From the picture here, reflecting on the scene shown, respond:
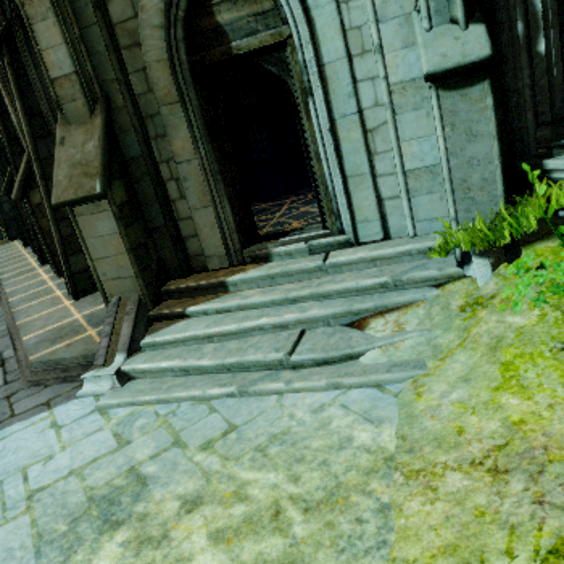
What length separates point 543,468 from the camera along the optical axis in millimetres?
3130

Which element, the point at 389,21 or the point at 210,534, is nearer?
the point at 210,534

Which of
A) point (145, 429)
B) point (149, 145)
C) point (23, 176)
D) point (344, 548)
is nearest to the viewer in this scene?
point (344, 548)

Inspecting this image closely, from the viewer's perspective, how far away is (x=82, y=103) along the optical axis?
665cm

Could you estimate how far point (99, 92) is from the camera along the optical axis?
6692mm

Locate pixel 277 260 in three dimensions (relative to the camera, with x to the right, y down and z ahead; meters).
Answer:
(-0.06, -0.31, 7.24)

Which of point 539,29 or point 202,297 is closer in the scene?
point 539,29

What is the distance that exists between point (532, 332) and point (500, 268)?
3.91ft

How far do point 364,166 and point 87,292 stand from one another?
19.4 feet

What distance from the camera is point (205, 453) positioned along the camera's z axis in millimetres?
4687

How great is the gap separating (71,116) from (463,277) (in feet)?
17.5

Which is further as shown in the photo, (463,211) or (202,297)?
(202,297)

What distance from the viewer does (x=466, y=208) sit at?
19.0ft

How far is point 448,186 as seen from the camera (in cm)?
570

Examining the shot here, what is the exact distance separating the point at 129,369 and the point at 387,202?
3.89m

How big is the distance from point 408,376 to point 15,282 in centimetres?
1107

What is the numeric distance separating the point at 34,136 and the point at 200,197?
383cm

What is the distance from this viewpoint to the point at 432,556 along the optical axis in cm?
301

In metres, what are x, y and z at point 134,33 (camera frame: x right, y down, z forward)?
(-1.89, -3.18, 6.51)

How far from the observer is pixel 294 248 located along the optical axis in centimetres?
706

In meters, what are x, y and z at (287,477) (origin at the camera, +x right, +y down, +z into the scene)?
(0.04, 1.56, 4.12)

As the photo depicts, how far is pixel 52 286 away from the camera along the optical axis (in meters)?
11.3

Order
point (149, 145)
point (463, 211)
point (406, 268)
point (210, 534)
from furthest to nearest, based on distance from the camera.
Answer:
point (149, 145) → point (406, 268) → point (463, 211) → point (210, 534)
